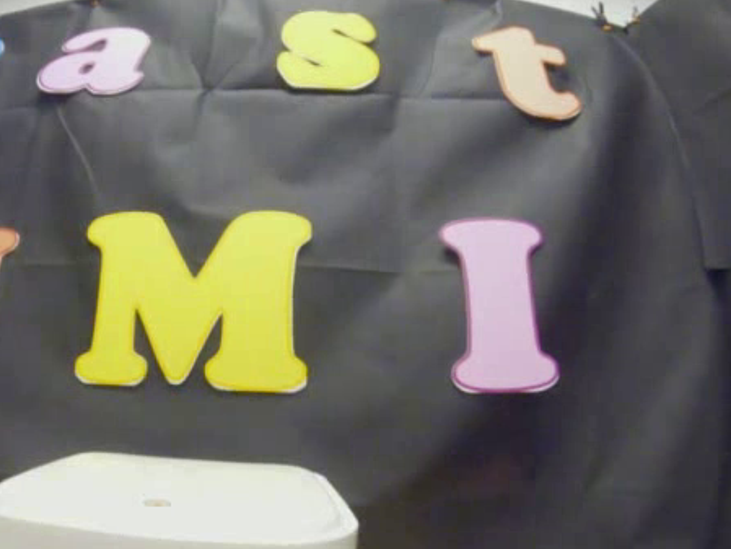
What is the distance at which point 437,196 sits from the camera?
2.780 feet

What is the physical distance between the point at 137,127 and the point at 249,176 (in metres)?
0.240

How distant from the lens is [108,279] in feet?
2.419

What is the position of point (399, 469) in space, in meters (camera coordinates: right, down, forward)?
(0.056, 0.305, 0.684)

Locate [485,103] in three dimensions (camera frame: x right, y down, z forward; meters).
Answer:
(0.236, -0.370, 0.914)

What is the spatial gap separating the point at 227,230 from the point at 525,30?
2.681 feet

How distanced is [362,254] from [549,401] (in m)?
0.379

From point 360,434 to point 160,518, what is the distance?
1.725 feet

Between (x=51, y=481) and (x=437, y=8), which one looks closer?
(x=51, y=481)

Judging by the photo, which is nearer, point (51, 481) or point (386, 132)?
point (51, 481)

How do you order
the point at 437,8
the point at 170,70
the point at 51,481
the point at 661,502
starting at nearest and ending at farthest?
the point at 51,481 → the point at 661,502 → the point at 170,70 → the point at 437,8

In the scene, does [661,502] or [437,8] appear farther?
[437,8]

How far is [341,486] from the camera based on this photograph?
669 millimetres

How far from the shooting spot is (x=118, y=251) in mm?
754

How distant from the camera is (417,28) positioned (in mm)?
991

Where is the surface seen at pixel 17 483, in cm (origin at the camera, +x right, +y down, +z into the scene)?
(-18.4, 12.0, 21.0)

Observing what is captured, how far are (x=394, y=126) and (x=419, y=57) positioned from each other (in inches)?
8.39

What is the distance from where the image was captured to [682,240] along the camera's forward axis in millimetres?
831

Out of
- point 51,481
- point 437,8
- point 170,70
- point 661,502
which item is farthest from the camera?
point 437,8

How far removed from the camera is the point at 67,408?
660mm

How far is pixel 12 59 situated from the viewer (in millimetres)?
878

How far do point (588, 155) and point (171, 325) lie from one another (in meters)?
0.779

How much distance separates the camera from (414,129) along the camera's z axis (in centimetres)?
89.8
